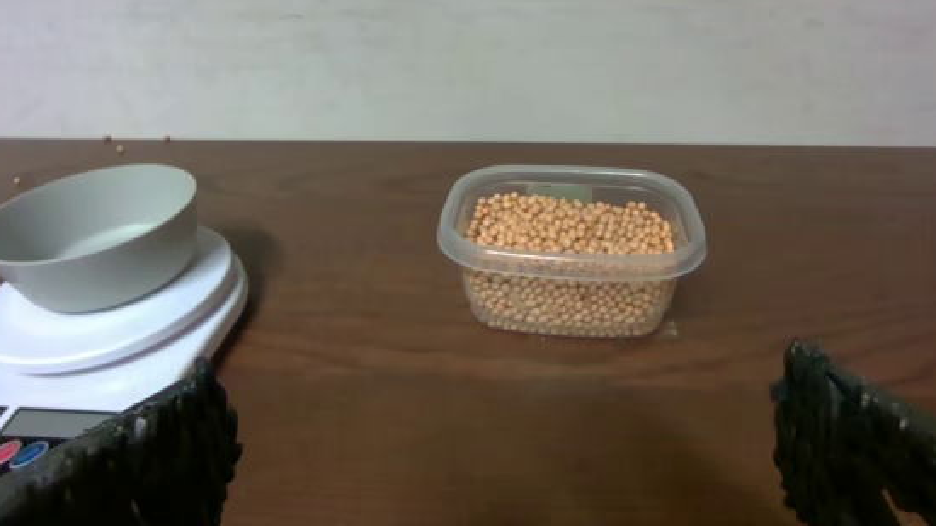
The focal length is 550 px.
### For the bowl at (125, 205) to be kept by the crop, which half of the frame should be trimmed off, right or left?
Right

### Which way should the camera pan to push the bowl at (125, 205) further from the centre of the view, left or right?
Right

